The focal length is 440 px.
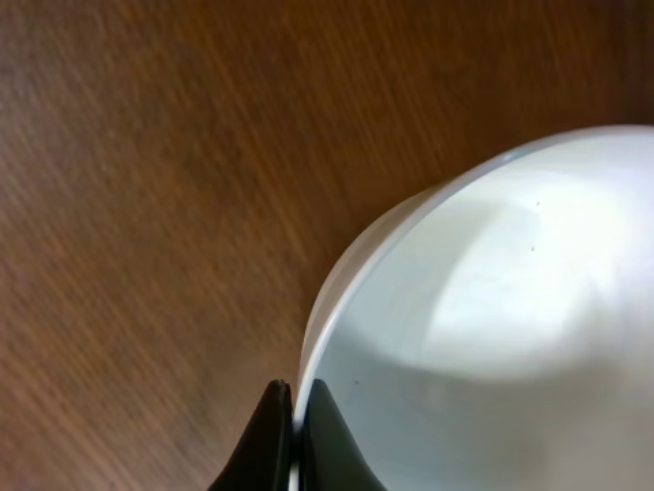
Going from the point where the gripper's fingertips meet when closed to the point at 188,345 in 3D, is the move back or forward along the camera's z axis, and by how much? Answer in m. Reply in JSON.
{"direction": "forward", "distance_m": 0.024}

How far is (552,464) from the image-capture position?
0.131 m

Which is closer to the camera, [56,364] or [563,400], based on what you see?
[56,364]

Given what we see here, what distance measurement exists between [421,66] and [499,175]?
0.035 metres

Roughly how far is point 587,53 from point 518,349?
8.6cm

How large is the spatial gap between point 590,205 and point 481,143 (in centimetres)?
3.2

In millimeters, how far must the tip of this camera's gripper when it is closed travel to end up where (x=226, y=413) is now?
39

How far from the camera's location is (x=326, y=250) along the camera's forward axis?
12.1cm

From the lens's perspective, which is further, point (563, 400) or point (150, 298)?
point (563, 400)

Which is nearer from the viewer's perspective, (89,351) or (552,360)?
(89,351)

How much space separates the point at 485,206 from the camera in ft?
0.392

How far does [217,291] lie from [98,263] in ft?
0.102

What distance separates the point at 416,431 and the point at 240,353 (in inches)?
2.19

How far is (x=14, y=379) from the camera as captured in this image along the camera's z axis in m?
0.111

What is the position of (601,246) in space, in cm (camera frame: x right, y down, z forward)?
(7.5, 0.0, 12.5)

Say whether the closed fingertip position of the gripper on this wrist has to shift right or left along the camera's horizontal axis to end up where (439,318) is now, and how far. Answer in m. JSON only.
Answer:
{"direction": "right", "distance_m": 0.038}

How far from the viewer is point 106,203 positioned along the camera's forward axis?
0.355ft

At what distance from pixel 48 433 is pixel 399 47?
0.459ft

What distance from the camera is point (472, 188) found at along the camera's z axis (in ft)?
0.385

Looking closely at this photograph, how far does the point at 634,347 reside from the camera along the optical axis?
0.426ft

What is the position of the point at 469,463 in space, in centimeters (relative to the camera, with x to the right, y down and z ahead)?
(4.1, 6.3, 13.1)

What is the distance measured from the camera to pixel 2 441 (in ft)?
0.372

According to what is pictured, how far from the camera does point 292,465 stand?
2.86 inches

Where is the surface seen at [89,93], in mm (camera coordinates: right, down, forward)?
(-58, -37, 103)

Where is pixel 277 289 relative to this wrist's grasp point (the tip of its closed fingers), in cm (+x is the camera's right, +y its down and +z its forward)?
(-0.7, -2.2, 2.6)
